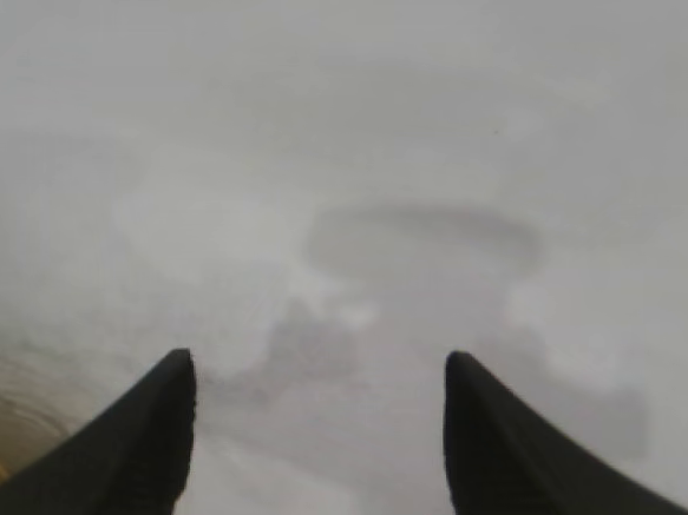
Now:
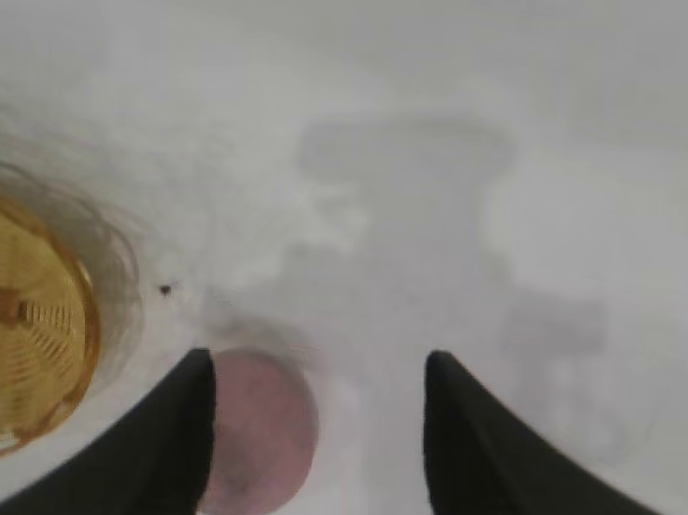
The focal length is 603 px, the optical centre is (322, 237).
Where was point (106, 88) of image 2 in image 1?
[74, 295]
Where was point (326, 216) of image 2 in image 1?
[315, 421]
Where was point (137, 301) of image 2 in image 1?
out of view
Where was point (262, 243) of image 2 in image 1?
[246, 456]
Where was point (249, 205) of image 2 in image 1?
[229, 413]
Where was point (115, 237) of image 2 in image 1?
hidden
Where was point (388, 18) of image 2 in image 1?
[363, 202]
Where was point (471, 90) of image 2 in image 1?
[459, 271]
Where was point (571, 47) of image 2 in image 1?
[561, 221]
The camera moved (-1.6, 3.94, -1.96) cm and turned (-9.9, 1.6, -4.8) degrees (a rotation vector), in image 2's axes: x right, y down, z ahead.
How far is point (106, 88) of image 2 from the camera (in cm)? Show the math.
Match in image 1: (74, 295)
Lens distortion: small
Without the rotation = (74, 295) rotated by (9.9, -1.6, 4.8) degrees = (54, 169)
Parallax in y = 169 - 88 = 81 px
Pixels from centre = 169 - 237 = -68 px
Depth = (focal length · move down - pixels from centre · move ahead) / parallax = (603 · 3.94 - (-68) · (-1.96)) / 81 = (2375.82 - 133.28) / 81 = 2242.54 / 81 = 27.7 cm
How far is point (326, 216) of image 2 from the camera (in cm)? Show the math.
Match in image 1: (315, 421)
Lens distortion: small
Without the rotation = (315, 421) rotated by (9.9, -1.6, 4.8) degrees = (288, 310)
Parallax in y = 310 - 216 = 94 px
Pixels from centre = 310 - 237 = 73 px
Depth = (focal length · move down - pixels from centre · move ahead) / parallax = (603 · 3.94 - 73 · (-1.96)) / 94 = (2375.82 - (-143.08)) / 94 = 2518.9 / 94 = 26.8 cm
